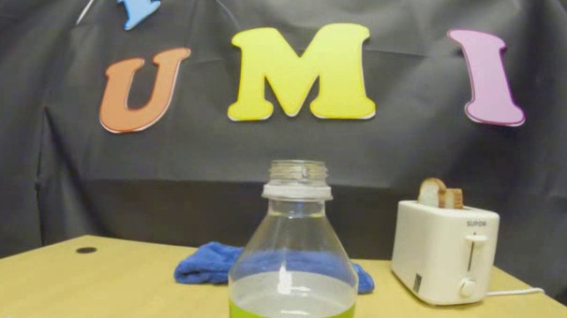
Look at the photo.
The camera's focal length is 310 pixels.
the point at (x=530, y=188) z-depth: 538mm
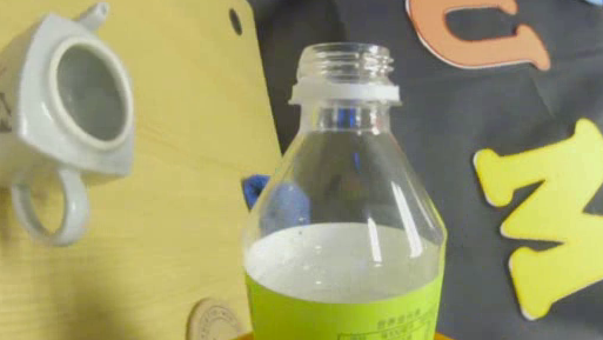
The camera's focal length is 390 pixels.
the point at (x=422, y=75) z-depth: 710mm
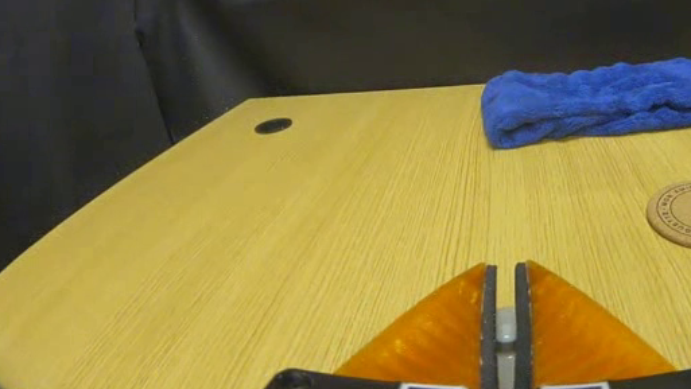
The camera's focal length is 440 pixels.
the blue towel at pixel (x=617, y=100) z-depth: 337mm
